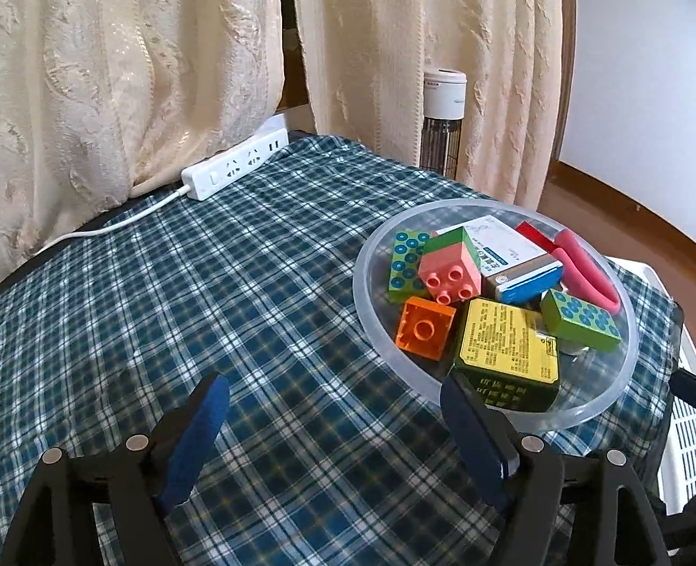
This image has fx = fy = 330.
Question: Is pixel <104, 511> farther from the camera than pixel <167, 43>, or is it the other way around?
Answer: Pixel <167, 43> is more distant.

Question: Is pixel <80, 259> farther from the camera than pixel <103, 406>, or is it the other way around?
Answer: Pixel <80, 259> is more distant.

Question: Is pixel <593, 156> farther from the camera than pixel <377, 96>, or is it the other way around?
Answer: Pixel <593, 156> is more distant.

